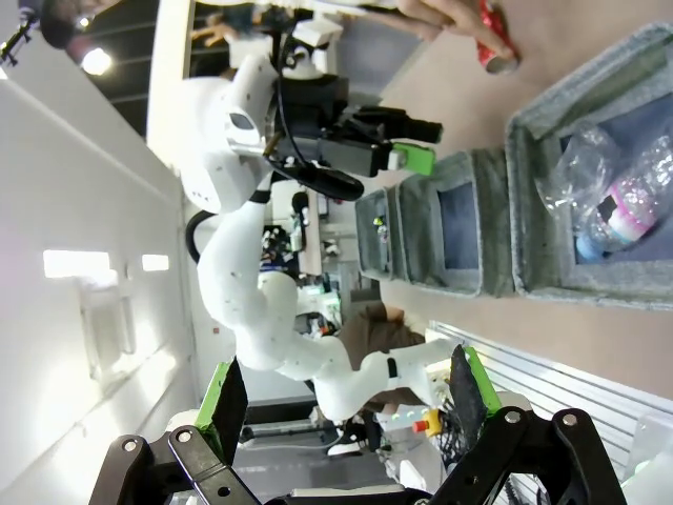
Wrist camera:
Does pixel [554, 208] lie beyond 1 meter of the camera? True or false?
False
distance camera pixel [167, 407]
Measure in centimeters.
Approx. 394.8 centimeters
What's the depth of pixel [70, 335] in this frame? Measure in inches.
Approx. 84.3 inches
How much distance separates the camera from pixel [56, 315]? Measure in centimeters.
Approx. 198.6 centimeters
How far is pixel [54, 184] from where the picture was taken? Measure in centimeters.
Approx. 210.7 centimeters
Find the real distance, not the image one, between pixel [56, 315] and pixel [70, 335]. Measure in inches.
Approx. 8.6 inches
